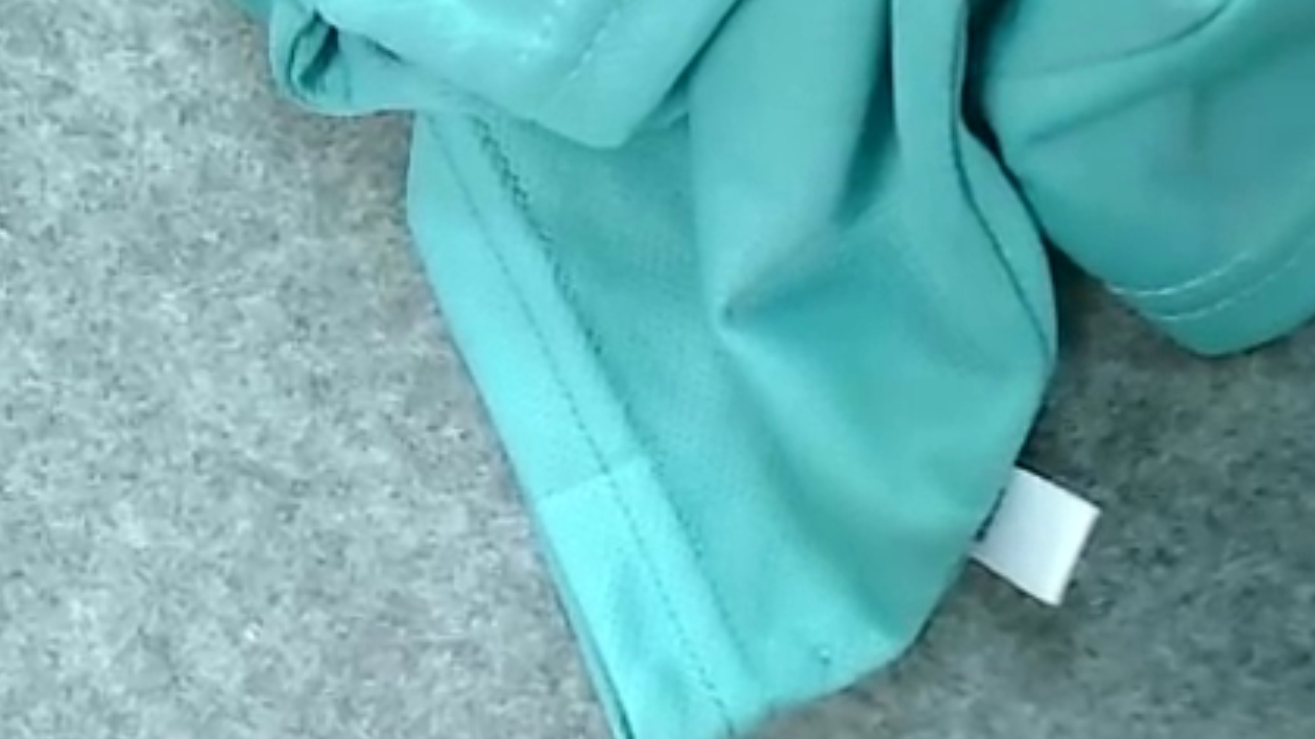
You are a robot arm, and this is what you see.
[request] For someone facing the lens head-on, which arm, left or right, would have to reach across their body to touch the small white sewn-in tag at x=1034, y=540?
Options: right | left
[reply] right
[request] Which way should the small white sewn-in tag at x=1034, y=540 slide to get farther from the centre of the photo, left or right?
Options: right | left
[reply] right
